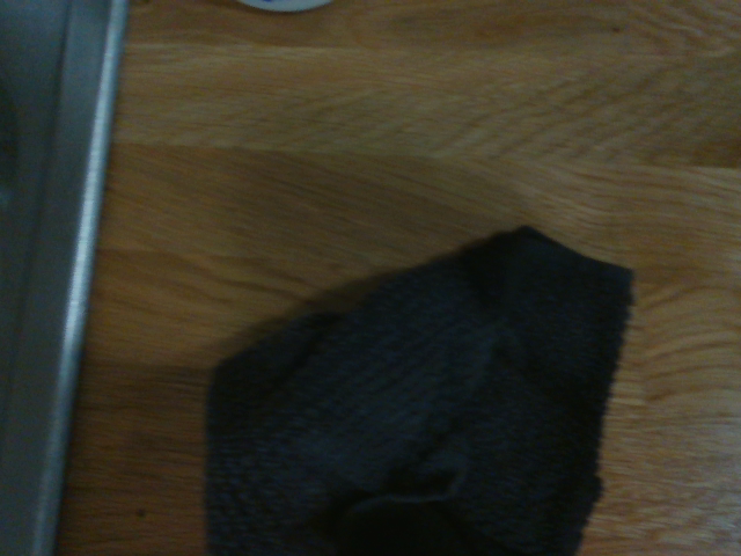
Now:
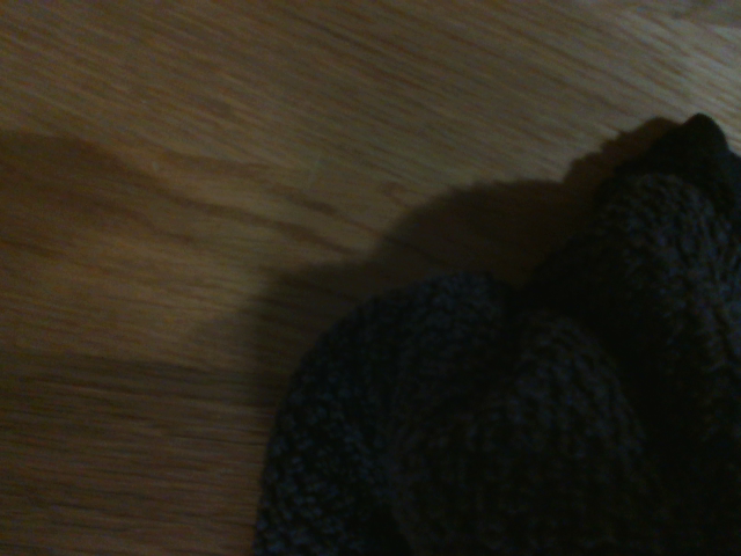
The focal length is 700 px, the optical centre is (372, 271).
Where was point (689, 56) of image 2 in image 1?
[507, 180]
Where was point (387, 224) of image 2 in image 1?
[331, 287]
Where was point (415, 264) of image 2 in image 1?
[347, 309]
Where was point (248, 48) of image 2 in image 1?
[254, 196]
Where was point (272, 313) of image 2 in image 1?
[266, 341]
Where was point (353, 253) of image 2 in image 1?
[312, 304]
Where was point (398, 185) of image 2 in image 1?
[337, 265]
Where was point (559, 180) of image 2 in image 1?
[432, 256]
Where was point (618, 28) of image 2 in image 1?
[463, 168]
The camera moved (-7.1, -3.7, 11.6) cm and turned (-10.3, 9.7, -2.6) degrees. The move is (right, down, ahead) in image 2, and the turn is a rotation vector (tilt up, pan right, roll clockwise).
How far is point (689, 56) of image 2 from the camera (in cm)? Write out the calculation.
Match in image 1: (507, 180)
Lens distortion: small
With the camera's turn undone = (507, 180) rotated by (10.3, -9.7, 2.6) degrees = (396, 54)
Disparity in x = 396 − 689 = -293 px
Pixels from centre = 396 − 372 = 24 px
Depth = (focal length × move right − pixels from centre × move ahead) ÷ disparity = (700 × (-7.1) − 24 × 11.6) ÷ (-293) = (-4970 − 278.4) ÷ (-293) = -5248.4 ÷ (-293) = 17.9 cm
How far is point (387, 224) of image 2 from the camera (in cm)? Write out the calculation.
Match in image 1: (331, 287)
Lens distortion: small
With the camera's turn undone = (331, 287) rotated by (10.3, -9.7, 2.6) degrees = (210, 154)
Disparity in x = 210 − 387 = -177 px
Pixels from centre = 210 − 372 = -162 px
Depth = (focal length × move right − pixels from centre × move ahead) ÷ disparity = (700 × (-7.1) − (-162) × 11.6) ÷ (-177) = (-4970 − (-1879.2)) ÷ (-177) = -3090.8 ÷ (-177) = 17.5 cm
